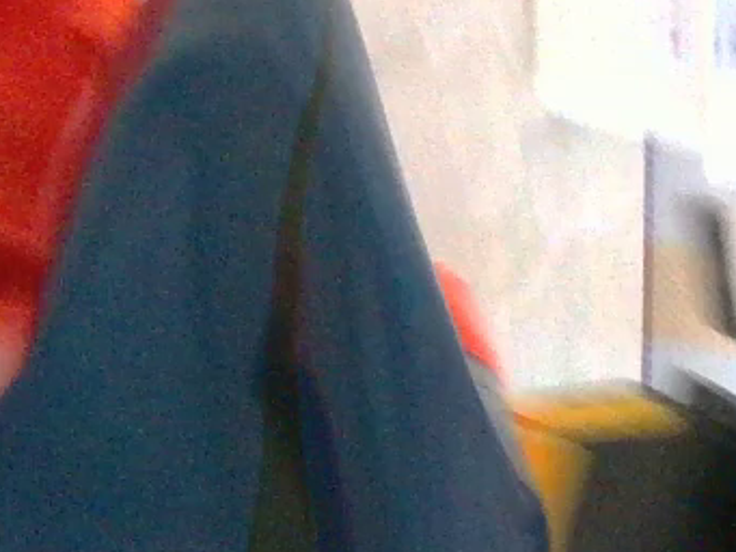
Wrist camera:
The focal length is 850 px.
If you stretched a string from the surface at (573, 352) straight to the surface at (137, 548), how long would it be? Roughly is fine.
489 mm
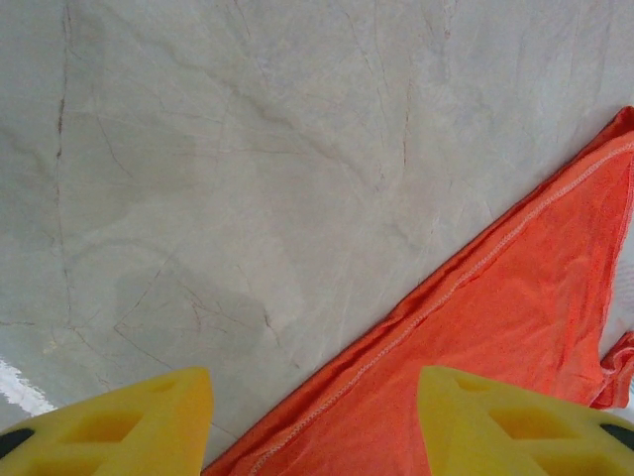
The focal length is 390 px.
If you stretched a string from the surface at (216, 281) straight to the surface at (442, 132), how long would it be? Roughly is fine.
132 mm
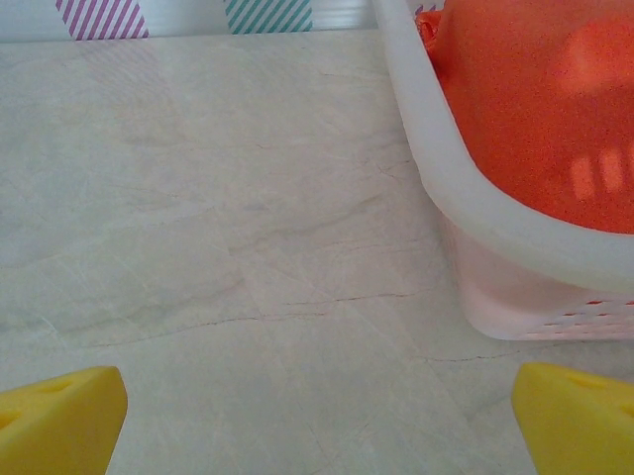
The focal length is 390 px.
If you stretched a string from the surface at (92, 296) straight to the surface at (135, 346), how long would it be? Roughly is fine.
42 mm
